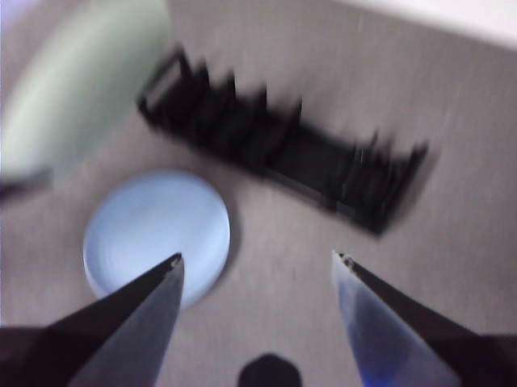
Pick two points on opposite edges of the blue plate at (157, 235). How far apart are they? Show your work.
Physical size ≈ 20.5 cm
Opposite edges: (86, 226), (228, 247)
Size in the image = √((228 - 86)² + (247 - 226)²) = 144 px
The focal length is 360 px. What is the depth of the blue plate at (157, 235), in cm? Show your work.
Distance = focal length · physical size / size in the image = 360 · 20.5 / 144 = 51.2 cm
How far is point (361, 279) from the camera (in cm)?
9.2
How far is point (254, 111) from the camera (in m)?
0.562
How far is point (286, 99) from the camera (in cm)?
59.5
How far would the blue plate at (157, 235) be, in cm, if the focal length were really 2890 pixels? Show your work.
Distance = focal length · physical size / size in the image = 2890 · 20.5 / 144 = 411.4 cm
